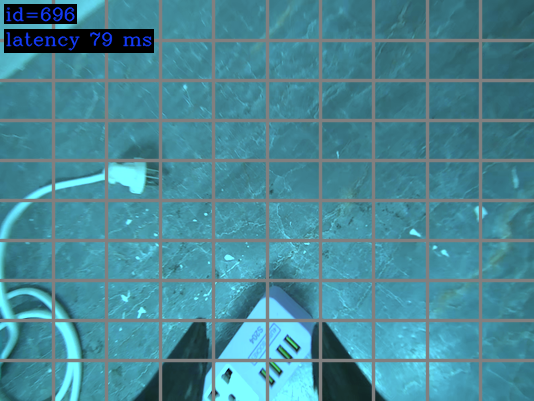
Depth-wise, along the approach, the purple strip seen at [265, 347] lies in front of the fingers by 4.4 centimeters.
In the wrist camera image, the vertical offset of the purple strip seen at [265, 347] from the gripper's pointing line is 8.4 centimeters down.
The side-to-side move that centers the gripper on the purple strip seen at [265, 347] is 0.6 centimeters right.
